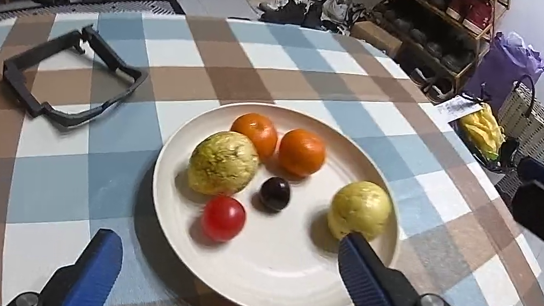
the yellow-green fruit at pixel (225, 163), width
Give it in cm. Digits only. 5.7
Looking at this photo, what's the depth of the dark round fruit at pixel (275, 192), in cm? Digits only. 28.2
